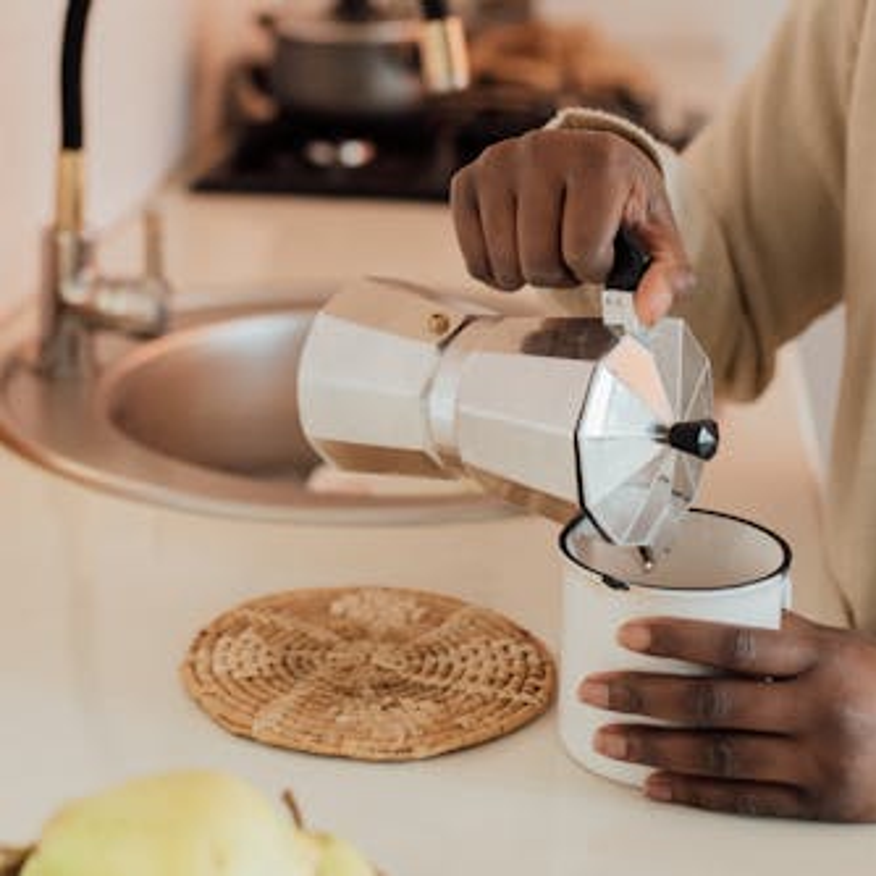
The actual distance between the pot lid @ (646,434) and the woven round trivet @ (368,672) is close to 0.2 m.
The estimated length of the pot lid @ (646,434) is 0.1 m.
